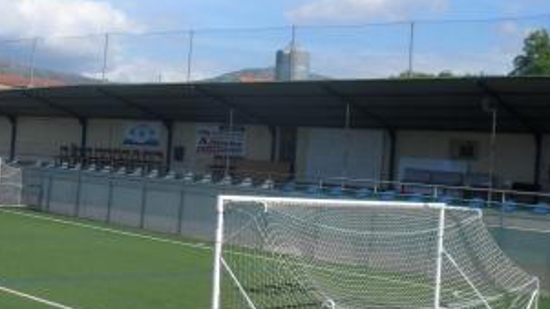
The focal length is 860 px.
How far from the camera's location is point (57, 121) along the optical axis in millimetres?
44195

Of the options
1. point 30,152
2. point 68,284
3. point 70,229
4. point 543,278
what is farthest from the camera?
point 30,152

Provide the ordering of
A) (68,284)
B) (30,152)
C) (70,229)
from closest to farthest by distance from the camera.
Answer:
(68,284) < (70,229) < (30,152)

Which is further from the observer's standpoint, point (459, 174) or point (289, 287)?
point (459, 174)

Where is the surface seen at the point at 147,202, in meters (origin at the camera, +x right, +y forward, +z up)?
(-4.40, 29.51, -1.63)

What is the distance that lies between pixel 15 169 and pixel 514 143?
1941 cm

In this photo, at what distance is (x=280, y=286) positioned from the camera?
52.7ft

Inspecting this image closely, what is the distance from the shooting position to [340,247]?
20.6 meters

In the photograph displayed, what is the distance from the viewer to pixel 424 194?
2672cm

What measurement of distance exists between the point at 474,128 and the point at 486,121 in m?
1.38

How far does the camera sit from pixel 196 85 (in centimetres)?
3056

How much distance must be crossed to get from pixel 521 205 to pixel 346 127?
8.66m

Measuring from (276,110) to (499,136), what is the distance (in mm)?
7864

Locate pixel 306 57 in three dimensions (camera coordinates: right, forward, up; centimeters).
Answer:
(99, 2771, 311)

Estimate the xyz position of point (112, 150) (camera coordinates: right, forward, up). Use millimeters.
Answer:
(-7692, 40520, 173)

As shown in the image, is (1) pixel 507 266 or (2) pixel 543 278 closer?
(1) pixel 507 266

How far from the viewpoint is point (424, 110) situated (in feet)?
90.9

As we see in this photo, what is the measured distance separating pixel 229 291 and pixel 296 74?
13.1 meters

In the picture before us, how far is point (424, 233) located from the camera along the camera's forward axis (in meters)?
17.5

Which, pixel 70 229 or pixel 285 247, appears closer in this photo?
pixel 285 247

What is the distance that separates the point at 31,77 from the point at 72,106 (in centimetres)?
232

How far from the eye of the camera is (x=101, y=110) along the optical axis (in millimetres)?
38706

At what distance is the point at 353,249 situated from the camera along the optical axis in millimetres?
20860
